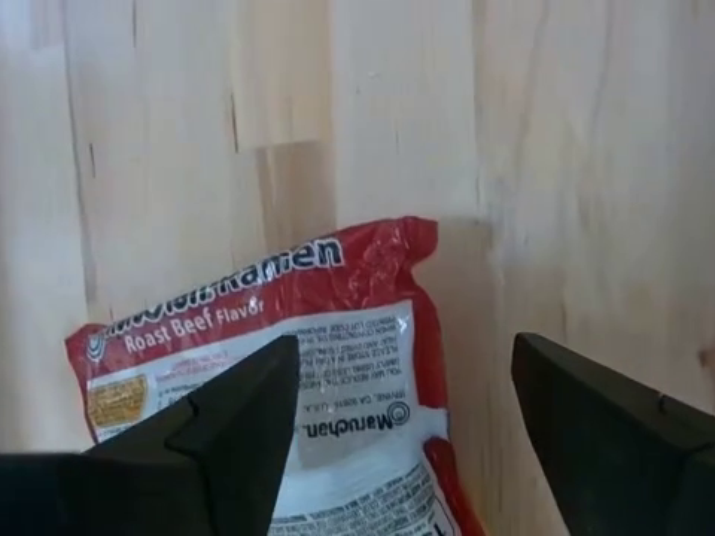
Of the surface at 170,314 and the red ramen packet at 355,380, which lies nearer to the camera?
red ramen packet at 355,380
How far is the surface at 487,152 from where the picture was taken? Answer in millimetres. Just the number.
127
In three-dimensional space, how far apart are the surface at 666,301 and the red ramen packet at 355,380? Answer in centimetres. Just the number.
7.5
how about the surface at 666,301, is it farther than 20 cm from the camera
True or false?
False
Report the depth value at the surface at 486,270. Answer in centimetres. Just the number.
12.9
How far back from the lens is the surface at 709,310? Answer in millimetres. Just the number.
106
